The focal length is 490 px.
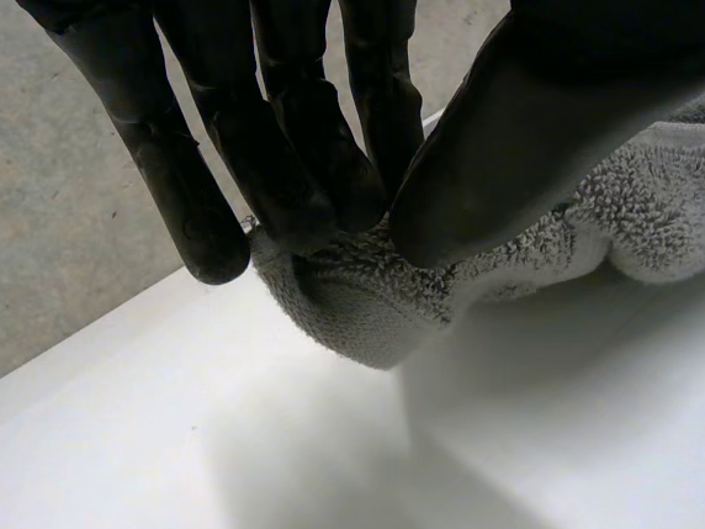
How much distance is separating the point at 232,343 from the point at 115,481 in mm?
141

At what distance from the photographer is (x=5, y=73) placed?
0.525 metres

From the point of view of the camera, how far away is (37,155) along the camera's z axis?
0.552 metres

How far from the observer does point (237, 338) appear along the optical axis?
0.440 meters

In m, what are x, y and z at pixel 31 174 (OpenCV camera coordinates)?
(-0.365, -0.102, 0.553)

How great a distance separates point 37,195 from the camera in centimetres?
55.9

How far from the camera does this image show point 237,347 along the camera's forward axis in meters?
0.428

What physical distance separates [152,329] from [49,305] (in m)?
0.168

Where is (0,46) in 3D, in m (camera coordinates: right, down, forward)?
(-0.373, -0.232, 0.520)

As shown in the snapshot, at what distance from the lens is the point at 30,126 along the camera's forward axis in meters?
0.544

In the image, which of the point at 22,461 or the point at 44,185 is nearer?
the point at 22,461

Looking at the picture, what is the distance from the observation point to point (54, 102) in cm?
55.0

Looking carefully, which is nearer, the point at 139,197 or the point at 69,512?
the point at 69,512

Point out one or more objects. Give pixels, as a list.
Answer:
- towel (371, 307)

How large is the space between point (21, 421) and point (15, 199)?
0.827 ft

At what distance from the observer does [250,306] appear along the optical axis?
1.576ft

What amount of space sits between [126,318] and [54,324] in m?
0.100

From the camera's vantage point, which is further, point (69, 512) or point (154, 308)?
point (154, 308)
